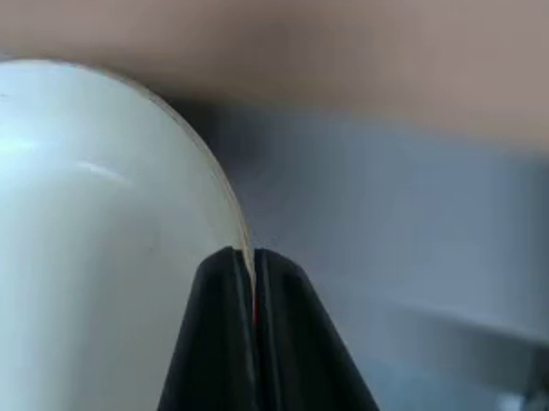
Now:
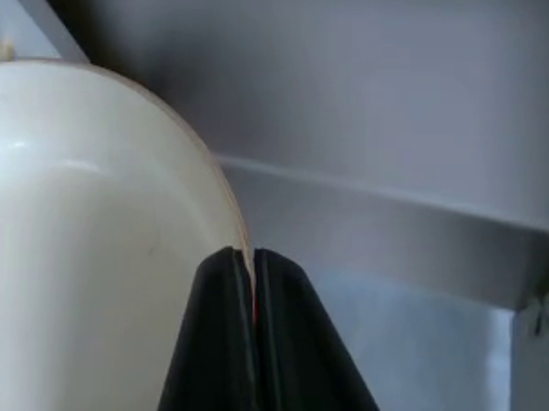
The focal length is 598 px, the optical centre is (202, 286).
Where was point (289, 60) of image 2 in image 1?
[309, 172]
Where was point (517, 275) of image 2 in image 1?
[525, 364]
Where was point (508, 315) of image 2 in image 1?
[517, 401]
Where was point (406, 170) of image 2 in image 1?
[415, 279]
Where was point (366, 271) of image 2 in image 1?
[379, 352]
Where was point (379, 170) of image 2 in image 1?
[389, 277]
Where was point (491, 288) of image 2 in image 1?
[500, 375]
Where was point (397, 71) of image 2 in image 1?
[407, 187]
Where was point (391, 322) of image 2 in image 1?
[403, 400]
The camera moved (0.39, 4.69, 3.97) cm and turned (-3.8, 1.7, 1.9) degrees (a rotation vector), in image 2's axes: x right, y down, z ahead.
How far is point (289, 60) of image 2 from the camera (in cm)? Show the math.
Same point in image 1: (309, 172)
Lens distortion: small
With the camera's turn undone = (309, 172) rotated by (3.8, -1.7, -1.9) degrees = (288, 128)
Disparity in y = 128 - 60 = 68 px
Pixels from centre = 128 - 286 = -158 px
Depth = (focal length · move down - pixels from centre · move ahead) / disparity = (598 · 4.69 - (-158) · 3.97) / 68 = (2804.62 - (-627.26)) / 68 = 3431.88 / 68 = 50.5 cm
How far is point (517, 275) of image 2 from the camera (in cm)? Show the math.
Same point in image 1: (525, 364)
Lens distortion: small
With the camera's turn undone = (525, 364) rotated by (3.8, -1.7, -1.9) degrees = (502, 313)
Disparity in y = 313 - 275 = 38 px
Pixels from centre = 313 - 286 = 27 px
Depth = (focal length · move down - pixels from centre · move ahead) / disparity = (598 · 4.69 - 27 · 3.97) / 38 = (2804.62 - 107.19) / 38 = 2697.43 / 38 = 71.0 cm
